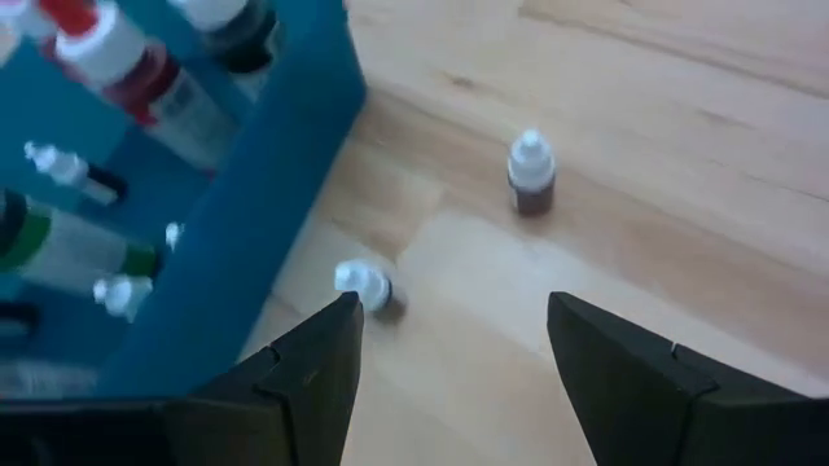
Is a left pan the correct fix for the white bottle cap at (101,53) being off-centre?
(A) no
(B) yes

(B)

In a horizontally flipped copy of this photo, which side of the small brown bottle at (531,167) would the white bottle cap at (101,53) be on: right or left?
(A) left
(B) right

(B)

